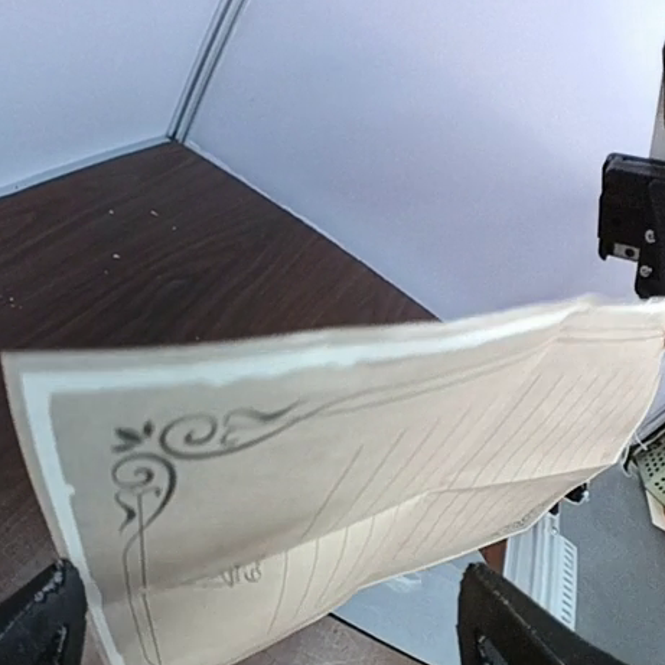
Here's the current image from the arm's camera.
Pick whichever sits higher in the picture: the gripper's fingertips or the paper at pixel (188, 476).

The paper at pixel (188, 476)

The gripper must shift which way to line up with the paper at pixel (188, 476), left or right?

Left

